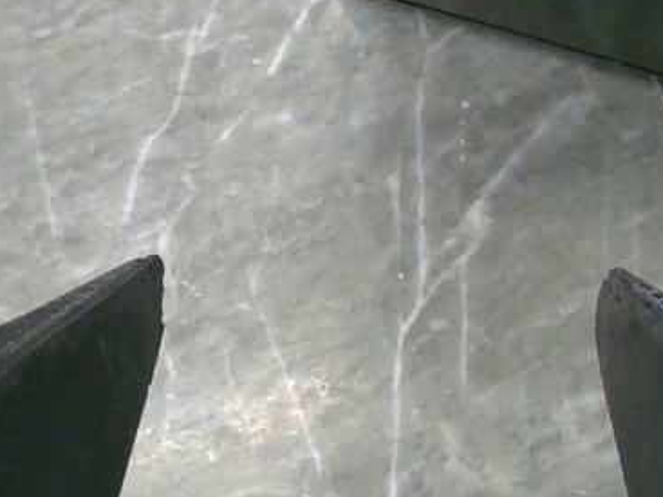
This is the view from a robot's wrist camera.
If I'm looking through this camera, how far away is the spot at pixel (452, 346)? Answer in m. Depth: 0.361 metres.
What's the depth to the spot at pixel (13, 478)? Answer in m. 0.100 metres, roughly.
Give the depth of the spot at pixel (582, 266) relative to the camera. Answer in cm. It's roughly 36.5 centimetres from the lens.
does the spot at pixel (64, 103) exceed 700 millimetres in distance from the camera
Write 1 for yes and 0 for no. 0
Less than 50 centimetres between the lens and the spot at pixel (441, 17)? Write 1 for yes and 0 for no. 1
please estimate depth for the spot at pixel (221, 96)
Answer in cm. Depth: 40.4 centimetres.
